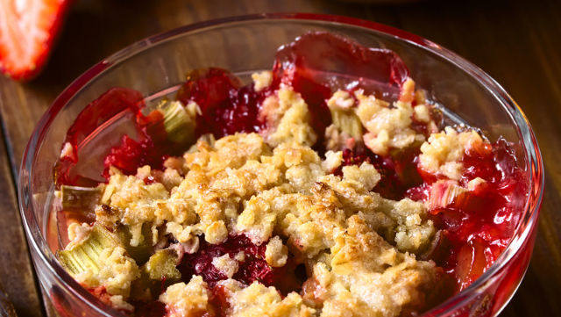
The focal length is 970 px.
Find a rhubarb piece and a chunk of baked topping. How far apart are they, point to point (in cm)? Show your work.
Rhubarb piece: at (88, 250), depth: about 23.4 cm
Chunk of baked topping: at (448, 152), depth: about 25.5 cm
Gap across the image: about 9.3 cm
Depth gap = 25.5 - 23.4 = 2.1 cm
Distance = sqrt(gap across the image^2 + depth gap^2) = sqrt(9.3^2 + 2.1^2) = 9.5 cm
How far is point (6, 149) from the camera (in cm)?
32.6
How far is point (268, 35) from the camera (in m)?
0.290
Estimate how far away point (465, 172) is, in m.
0.252
